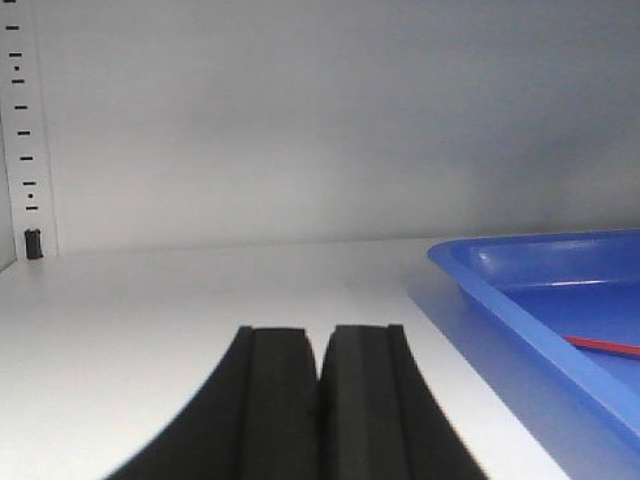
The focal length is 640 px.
1. I want to know how far the point at x=536, y=345 is from the point at x=11, y=468. [cm]
Straight line: 19.5 centimetres.
2. Quick one: depth of the point at x=518, y=94 in cm?
I'd estimate 54.2 centimetres.
3. Do you think the point at x=333, y=197 or the point at x=11, y=468 is closer to the camera?
I'd say the point at x=11, y=468.
